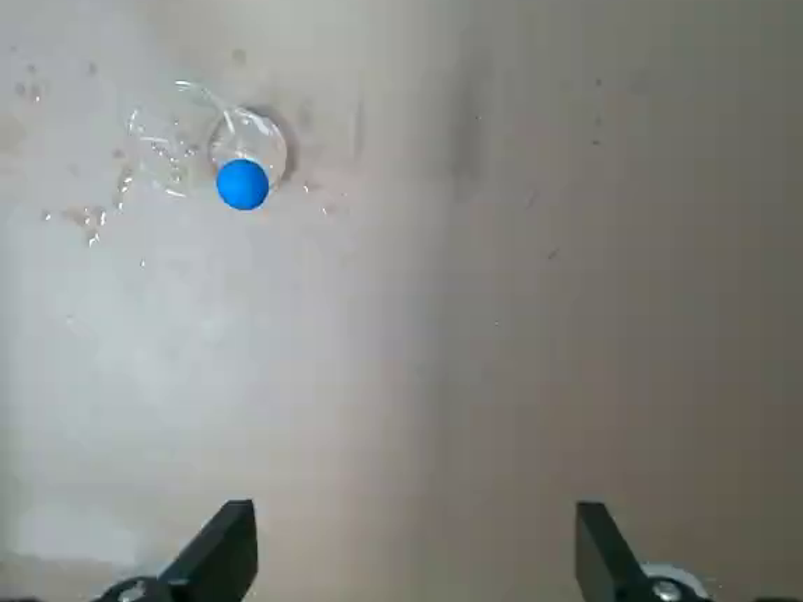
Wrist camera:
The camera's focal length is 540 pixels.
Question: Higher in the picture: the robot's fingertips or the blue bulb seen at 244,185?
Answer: the blue bulb seen at 244,185

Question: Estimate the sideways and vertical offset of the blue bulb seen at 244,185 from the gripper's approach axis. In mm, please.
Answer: left by 130; up by 118

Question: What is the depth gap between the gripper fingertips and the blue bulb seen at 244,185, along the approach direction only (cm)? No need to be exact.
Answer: 22

